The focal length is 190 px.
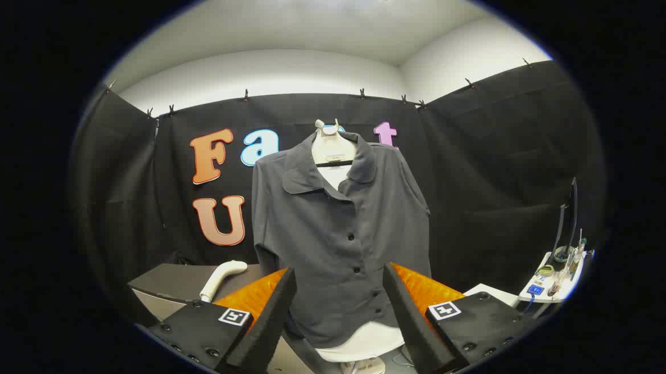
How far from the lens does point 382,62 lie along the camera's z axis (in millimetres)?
1818

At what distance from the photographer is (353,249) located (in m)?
0.437

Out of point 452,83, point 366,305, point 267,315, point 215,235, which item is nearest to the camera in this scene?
point 267,315

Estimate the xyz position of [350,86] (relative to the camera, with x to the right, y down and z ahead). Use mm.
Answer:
(162, -1127, 1563)

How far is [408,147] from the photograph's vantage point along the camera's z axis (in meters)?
1.338

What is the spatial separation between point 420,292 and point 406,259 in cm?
43.1

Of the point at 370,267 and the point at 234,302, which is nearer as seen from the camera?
the point at 234,302

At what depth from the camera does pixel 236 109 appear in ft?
3.649

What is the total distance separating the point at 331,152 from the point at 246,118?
96.6 centimetres

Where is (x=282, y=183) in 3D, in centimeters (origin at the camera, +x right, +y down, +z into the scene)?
(-12.6, -1.0, 45.0)

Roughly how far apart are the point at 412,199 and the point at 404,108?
129.9 centimetres

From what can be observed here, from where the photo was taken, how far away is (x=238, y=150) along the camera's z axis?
3.519 ft

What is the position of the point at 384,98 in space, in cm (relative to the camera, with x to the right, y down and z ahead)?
(43.5, -87.9, 139.0)

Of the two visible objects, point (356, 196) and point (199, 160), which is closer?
point (356, 196)

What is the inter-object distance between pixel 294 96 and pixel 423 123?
1.131m

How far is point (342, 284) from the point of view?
41.3 centimetres

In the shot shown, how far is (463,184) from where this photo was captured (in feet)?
3.633

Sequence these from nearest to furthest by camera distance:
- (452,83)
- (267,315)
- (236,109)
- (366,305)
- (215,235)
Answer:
(267,315) → (366,305) → (215,235) → (236,109) → (452,83)

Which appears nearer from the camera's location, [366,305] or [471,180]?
[366,305]

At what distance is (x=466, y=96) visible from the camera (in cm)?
103.2

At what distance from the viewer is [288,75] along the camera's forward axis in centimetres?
142.3

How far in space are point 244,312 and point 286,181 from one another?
0.400 meters

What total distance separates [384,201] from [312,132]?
891 millimetres
